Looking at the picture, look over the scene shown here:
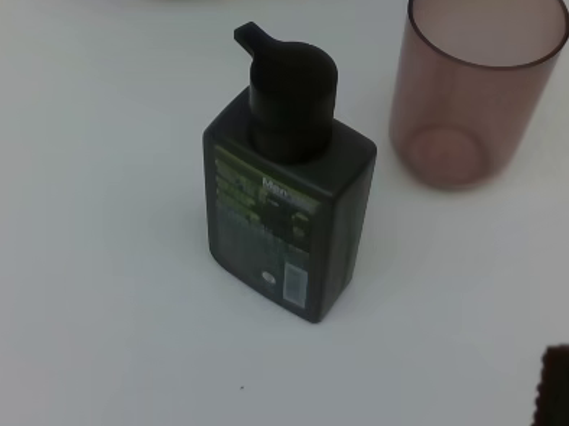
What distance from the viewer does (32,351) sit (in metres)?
0.394

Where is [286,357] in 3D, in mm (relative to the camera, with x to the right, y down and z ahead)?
(1, 64, 397)

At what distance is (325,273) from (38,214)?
0.159 metres

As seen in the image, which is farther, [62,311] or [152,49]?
[152,49]

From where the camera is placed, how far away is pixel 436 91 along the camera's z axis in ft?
1.271

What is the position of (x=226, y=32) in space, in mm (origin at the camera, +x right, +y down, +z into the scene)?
(-35, -108, 516)

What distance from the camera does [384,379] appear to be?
39.3 centimetres

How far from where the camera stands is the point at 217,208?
0.374 meters

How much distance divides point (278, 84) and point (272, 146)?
0.029 meters

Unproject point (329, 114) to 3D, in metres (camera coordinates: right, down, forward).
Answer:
(0.016, -0.036, 0.317)

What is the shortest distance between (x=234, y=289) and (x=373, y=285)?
0.065 m

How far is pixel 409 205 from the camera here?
0.447 m

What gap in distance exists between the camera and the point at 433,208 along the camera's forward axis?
0.446m

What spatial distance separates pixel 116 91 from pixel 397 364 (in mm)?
217

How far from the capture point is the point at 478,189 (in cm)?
45.4

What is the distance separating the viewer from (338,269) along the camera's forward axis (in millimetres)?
380

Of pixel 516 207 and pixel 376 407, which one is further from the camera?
pixel 516 207

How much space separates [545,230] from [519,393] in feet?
0.290

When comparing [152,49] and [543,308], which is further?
[152,49]

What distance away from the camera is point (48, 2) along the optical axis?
527 mm

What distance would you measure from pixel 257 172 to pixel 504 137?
0.139m
